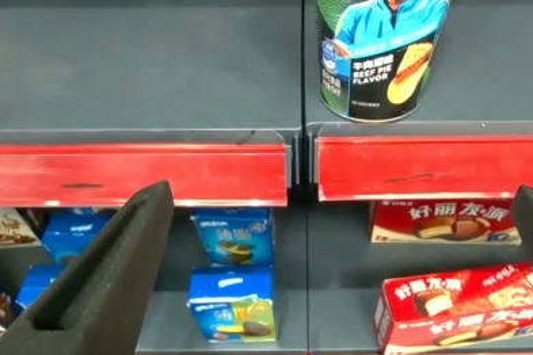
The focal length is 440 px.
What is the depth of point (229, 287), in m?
0.538
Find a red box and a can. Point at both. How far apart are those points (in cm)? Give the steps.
Red box: at (444, 310), depth ≈ 54.5 cm
Can: at (380, 3), depth ≈ 22.7 cm
Difference across the image ≈ 26.3 cm
Depth difference = 54.5 − 22.7 = 31.8 cm
Total distance = √(difference across the image² + depth difference²) = √(26.3² + 31.8²) = 41.3 cm
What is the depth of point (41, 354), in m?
0.071
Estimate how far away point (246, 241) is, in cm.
61.8
